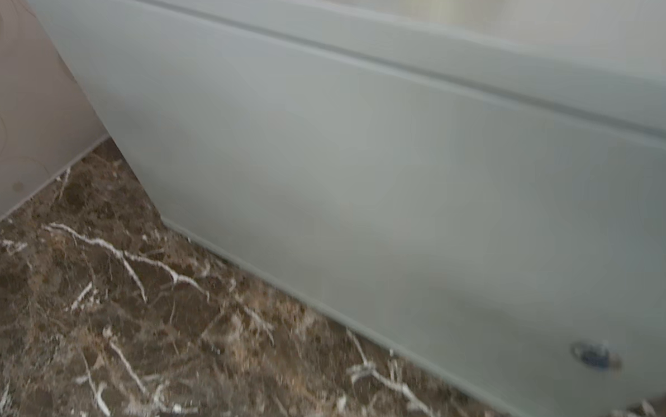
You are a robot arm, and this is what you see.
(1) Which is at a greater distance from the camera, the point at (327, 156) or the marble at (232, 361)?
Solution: marble at (232, 361)
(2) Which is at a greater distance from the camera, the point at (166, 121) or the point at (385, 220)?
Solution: point at (166, 121)
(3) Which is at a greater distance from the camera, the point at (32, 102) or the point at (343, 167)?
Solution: point at (32, 102)
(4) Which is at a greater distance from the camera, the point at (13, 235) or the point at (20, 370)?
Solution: point at (13, 235)
